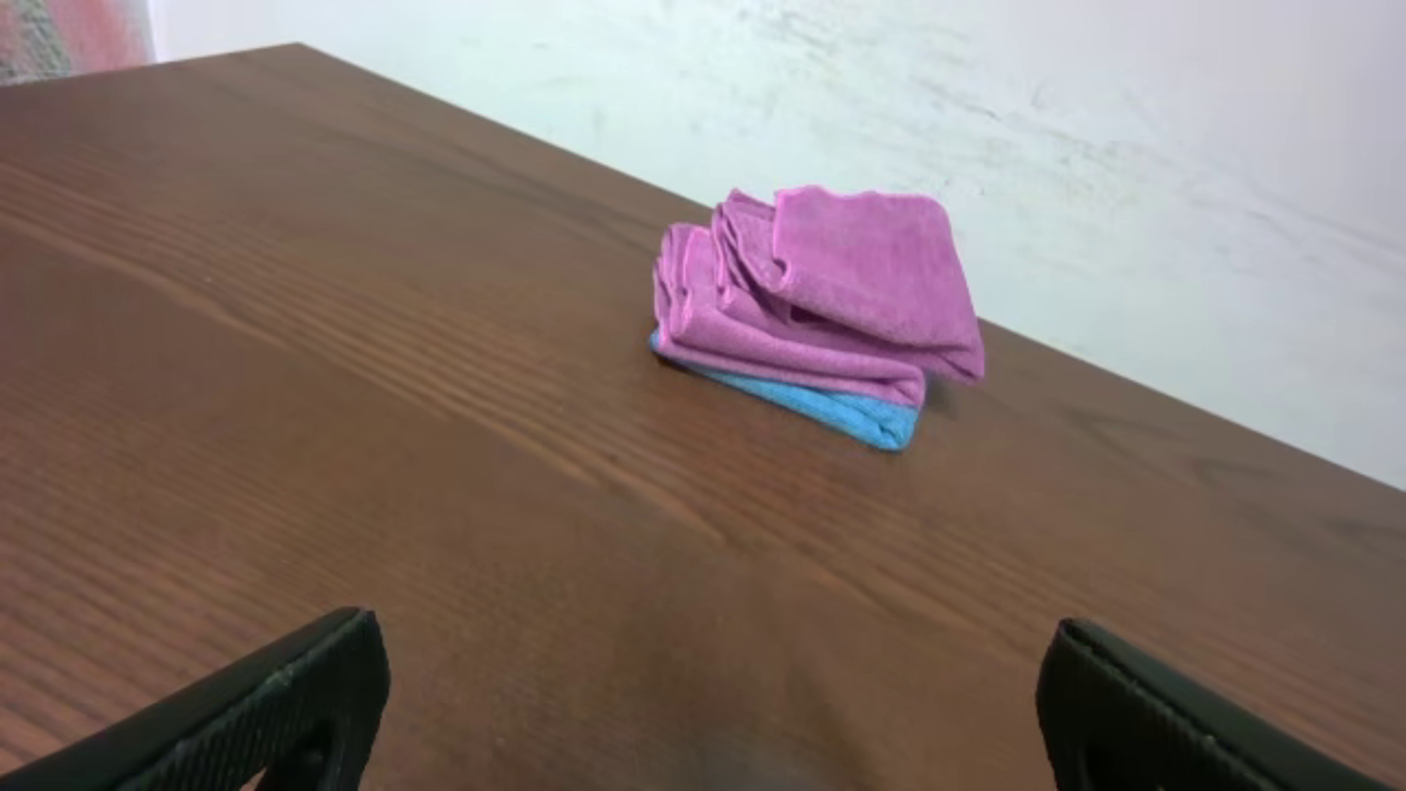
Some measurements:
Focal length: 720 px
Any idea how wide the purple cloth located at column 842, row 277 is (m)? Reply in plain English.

roughly 0.143 meters

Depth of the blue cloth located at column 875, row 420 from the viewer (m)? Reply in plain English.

The blue cloth located at column 875, row 420 sits about 0.402 meters away.

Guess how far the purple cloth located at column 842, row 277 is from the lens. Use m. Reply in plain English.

Depth: 0.373 meters.

